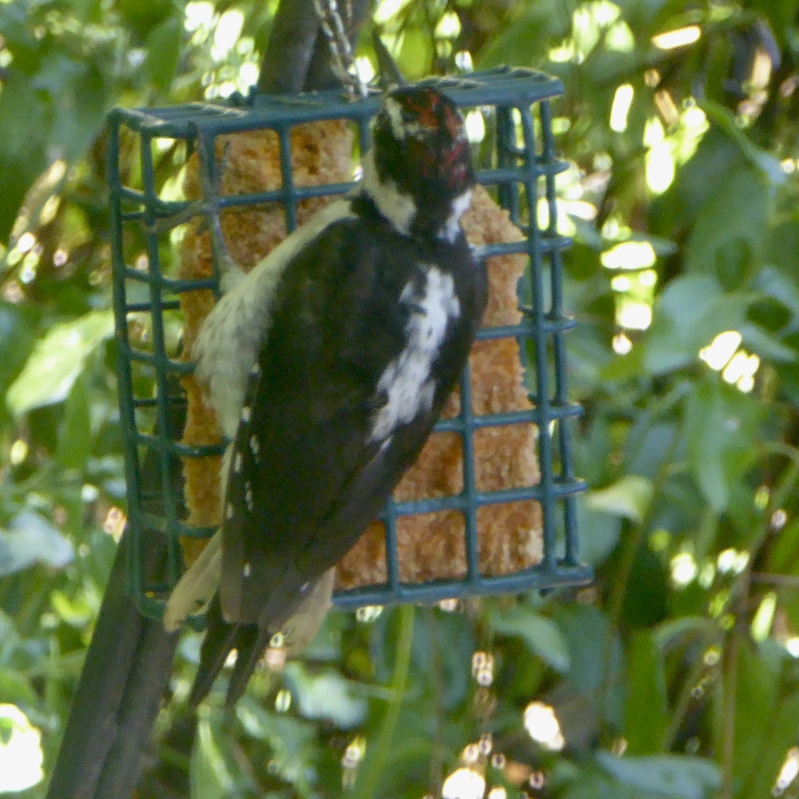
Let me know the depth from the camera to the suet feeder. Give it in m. Roughly 0.580 m.
